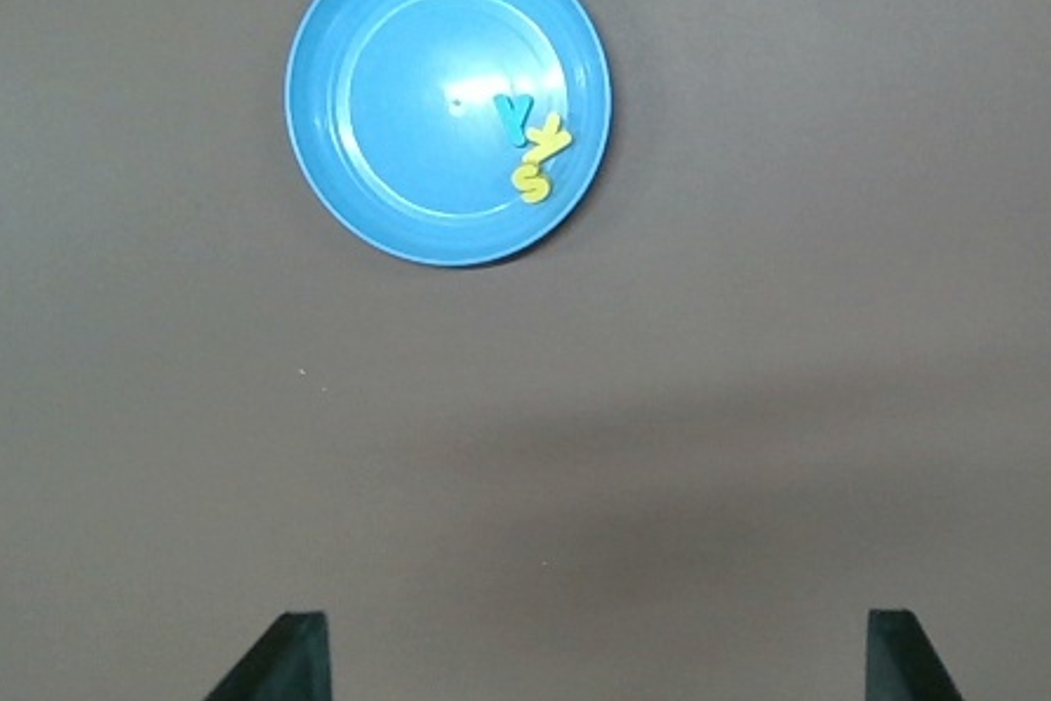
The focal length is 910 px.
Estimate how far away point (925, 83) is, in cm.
56.0
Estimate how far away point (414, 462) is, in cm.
59.9
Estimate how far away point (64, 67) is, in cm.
57.9
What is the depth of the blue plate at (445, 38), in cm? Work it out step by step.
Real size ~ 19.7 cm
Opposite edges: (288, 98), (610, 98)
Size in pixels = 610 - 288 = 322 px
Depth = focal length * real size / size in pixels = 910 * 19.7 / 322 = 55.7 cm
